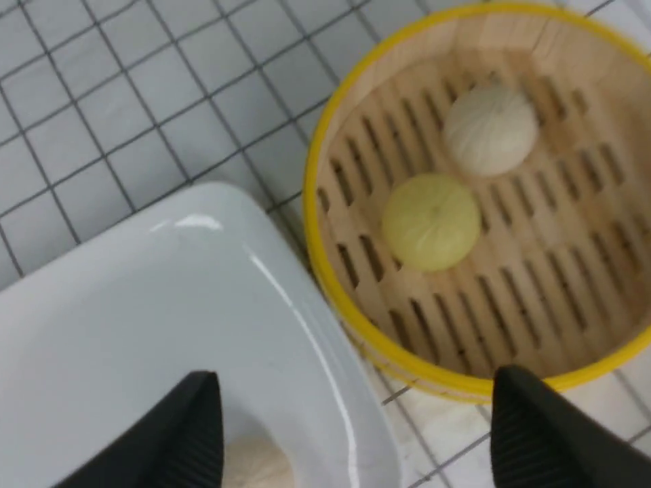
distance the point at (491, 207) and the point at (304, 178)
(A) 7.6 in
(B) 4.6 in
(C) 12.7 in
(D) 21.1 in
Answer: (B)
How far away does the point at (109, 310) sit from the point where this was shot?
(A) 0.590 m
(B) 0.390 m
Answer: (B)
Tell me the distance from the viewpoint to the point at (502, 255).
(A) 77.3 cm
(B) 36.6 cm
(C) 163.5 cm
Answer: (B)
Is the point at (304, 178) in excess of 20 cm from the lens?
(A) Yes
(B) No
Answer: (A)
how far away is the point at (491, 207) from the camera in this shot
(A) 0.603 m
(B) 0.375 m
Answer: (B)
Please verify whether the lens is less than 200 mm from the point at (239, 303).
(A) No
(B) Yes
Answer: (A)
